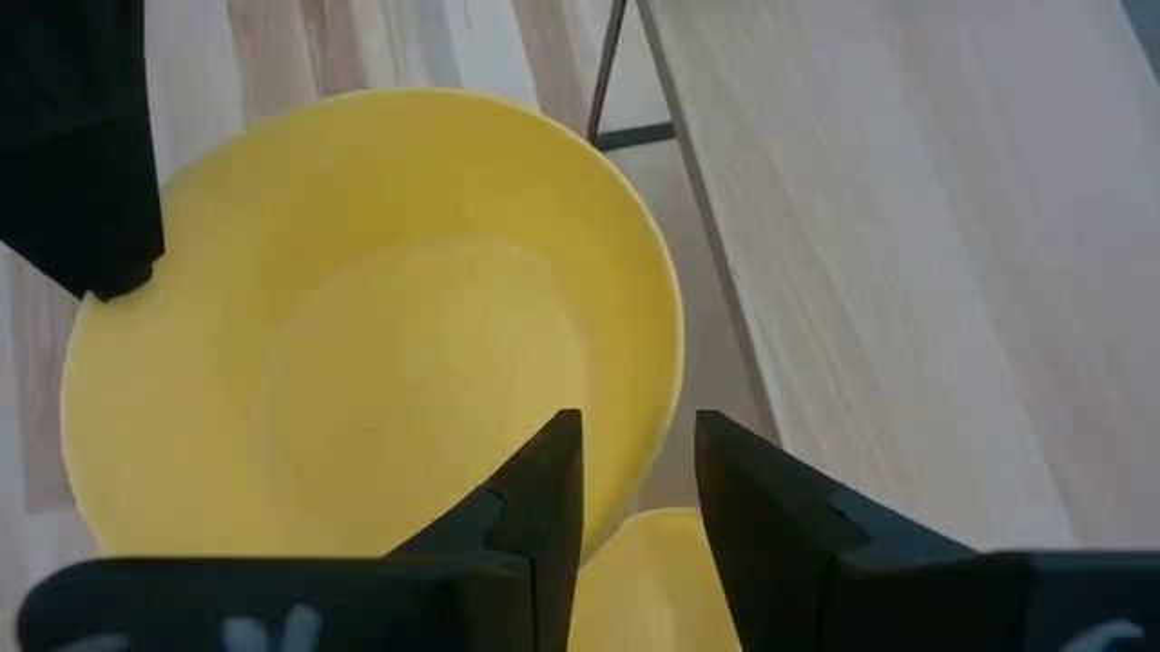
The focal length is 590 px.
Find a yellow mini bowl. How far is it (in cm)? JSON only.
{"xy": [408, 292], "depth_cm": 15.7}
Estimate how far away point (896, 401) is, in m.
0.197
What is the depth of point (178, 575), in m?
0.035
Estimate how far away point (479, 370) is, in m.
0.153
